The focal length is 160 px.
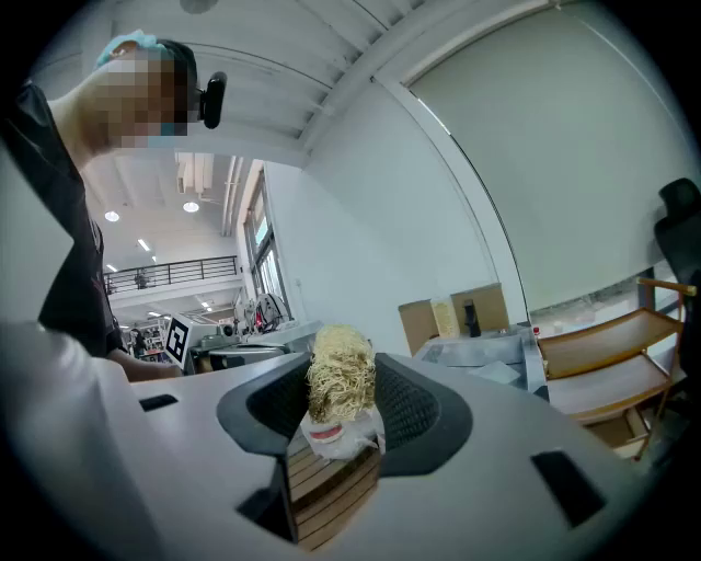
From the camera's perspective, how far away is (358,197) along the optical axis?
1188 mm

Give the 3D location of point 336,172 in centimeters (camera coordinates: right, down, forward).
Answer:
(-10.8, -90.7, 132.5)

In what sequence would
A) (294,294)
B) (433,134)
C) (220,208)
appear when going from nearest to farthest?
(433,134), (294,294), (220,208)

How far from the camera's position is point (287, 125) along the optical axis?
1315 millimetres

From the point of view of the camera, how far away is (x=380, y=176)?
1.026 metres

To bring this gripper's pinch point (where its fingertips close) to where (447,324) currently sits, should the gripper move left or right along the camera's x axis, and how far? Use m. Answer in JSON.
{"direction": "right", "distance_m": 0.480}

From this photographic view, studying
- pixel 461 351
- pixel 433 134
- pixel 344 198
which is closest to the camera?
pixel 461 351

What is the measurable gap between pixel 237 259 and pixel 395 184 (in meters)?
6.723

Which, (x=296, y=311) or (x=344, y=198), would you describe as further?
(x=296, y=311)

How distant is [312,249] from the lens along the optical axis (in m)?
1.719

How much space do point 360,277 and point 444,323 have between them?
2.282ft

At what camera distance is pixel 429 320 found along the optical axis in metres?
0.885

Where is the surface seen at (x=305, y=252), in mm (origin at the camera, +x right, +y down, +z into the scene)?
(-505, -256, 1852)

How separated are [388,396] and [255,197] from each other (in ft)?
19.126

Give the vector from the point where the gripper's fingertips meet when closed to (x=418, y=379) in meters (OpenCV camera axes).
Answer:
(0.041, -0.002, -0.037)

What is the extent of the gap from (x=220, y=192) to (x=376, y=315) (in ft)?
20.618

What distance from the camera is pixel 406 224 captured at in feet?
3.100

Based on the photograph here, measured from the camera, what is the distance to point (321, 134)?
1.379m

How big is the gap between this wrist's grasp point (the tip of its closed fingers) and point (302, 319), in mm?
2128

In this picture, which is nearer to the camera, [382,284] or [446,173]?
[446,173]

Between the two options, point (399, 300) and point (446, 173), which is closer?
point (446, 173)

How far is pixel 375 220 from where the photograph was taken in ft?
3.641

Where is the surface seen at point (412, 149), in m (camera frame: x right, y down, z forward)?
(0.388, -0.767, 0.831)

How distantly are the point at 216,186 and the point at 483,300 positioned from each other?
669.2 cm

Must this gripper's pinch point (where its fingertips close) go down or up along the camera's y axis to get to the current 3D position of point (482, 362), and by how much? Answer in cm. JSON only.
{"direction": "down", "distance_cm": 32.9}

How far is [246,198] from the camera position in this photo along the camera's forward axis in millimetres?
4497

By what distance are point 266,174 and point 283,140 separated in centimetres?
164.5
